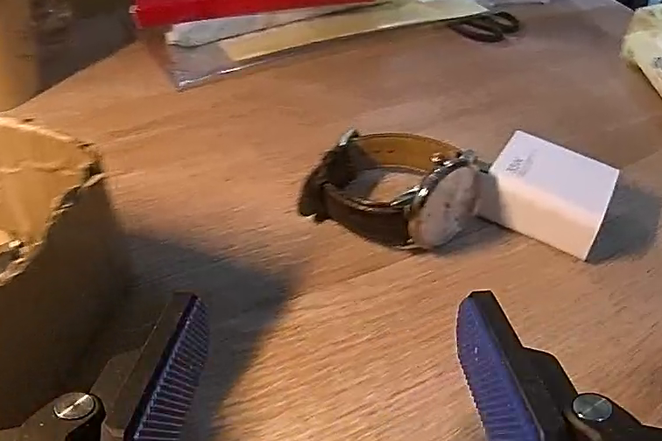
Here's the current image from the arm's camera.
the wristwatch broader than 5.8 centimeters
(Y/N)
Y

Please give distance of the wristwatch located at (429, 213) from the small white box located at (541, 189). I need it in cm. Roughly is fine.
approx. 5 centimeters

